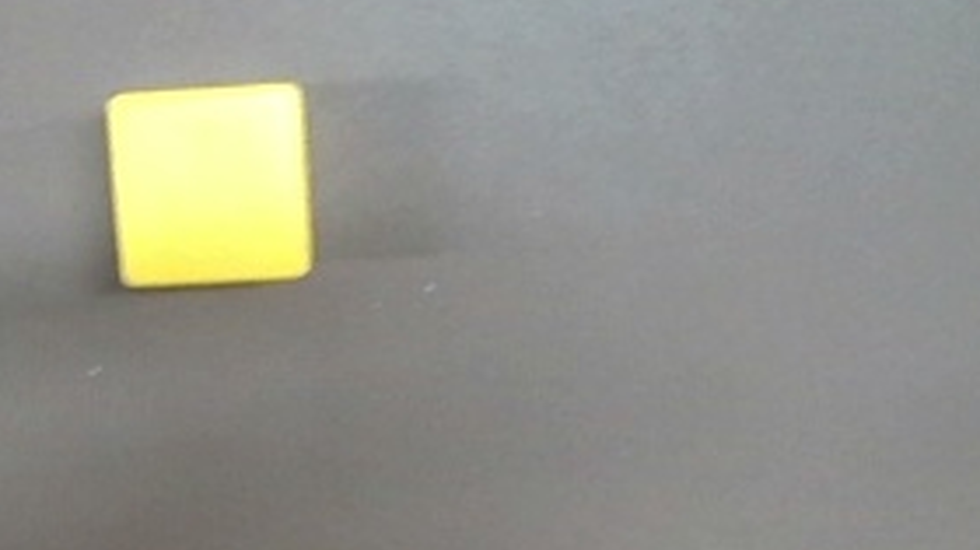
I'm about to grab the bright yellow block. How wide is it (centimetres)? Approx. 5.1 centimeters.
